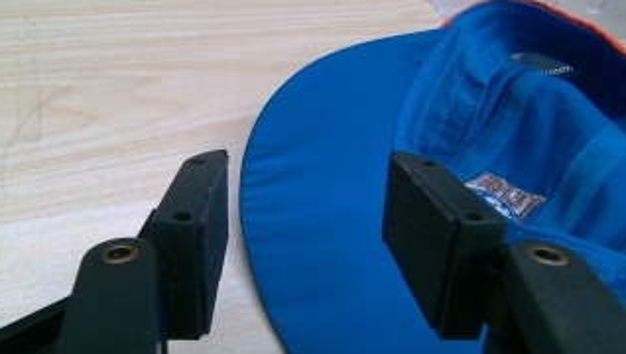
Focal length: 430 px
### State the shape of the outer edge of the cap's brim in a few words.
a smooth, rounded curve

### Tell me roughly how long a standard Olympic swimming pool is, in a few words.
50 metres long

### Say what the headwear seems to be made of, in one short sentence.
It seems to be made of fabric.

### What's the depth of point (x=109, y=219) in this frame?
16.1 centimetres

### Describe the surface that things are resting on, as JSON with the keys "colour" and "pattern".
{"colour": "pale beige", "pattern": "wood grain"}

### Does the blue cap at (x=335, y=246) sit beyond the 40 centimetres mark from the camera?
no

### Determine whether point (x=353, y=69) or point (x=63, y=14) is closer to the camera.
point (x=353, y=69)

